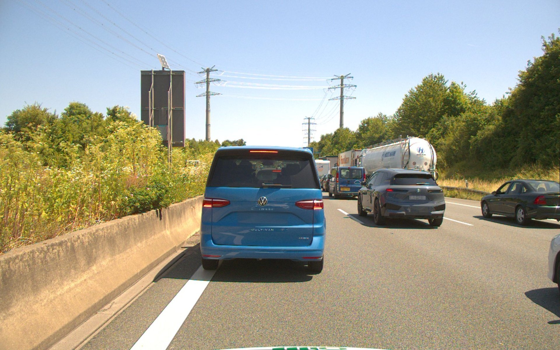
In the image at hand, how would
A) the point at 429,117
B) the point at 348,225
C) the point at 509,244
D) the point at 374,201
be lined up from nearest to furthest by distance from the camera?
the point at 509,244 → the point at 348,225 → the point at 374,201 → the point at 429,117

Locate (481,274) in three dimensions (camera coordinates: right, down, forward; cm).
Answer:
(308, 151, 735)

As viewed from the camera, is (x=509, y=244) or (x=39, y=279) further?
(x=509, y=244)

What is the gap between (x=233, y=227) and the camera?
6625 millimetres

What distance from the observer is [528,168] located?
35304 mm

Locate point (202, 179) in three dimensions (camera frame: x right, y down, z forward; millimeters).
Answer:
(-2498, 221, 14353)

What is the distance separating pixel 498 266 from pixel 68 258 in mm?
6626

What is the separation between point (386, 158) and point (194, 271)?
26821 millimetres

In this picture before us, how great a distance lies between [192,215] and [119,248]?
5.33 meters

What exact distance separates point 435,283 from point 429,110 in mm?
65370

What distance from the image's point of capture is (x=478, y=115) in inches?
1976

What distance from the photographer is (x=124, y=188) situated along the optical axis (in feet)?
22.9

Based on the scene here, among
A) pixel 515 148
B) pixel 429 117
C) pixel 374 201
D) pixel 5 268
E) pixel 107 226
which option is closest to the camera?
pixel 5 268

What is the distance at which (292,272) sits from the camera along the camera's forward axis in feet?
23.0

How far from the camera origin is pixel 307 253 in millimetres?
6590

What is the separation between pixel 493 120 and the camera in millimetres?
45243

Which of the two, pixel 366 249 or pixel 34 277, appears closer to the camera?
pixel 34 277

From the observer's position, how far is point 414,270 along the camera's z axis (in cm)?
744

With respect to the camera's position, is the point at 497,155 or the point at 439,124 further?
the point at 439,124

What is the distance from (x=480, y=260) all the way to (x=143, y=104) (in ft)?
31.7

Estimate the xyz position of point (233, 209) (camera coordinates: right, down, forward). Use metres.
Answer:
(-0.72, 0.50, 6.60)

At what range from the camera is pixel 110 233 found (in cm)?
619

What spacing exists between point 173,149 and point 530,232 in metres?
10.2
